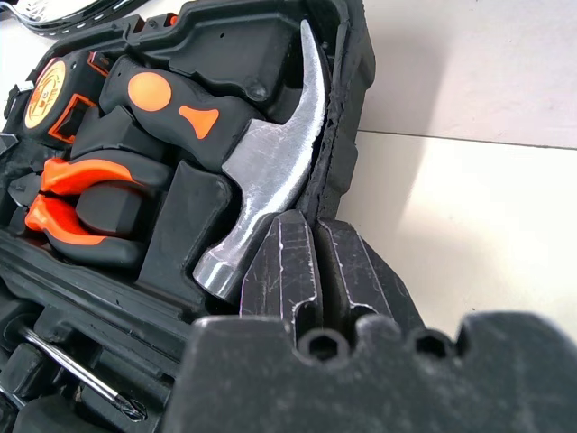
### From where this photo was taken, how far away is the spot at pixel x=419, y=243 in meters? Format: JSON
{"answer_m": 0.123}

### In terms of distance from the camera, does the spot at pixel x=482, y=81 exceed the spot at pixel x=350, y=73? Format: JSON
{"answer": true}

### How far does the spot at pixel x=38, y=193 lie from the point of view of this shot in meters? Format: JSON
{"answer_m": 0.196}

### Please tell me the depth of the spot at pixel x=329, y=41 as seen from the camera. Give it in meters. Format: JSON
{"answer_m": 0.124}

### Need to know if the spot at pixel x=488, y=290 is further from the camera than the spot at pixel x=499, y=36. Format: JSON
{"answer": false}

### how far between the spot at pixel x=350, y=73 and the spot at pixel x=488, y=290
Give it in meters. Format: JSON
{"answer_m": 0.080}

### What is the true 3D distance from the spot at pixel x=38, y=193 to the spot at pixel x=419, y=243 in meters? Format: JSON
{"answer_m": 0.200}

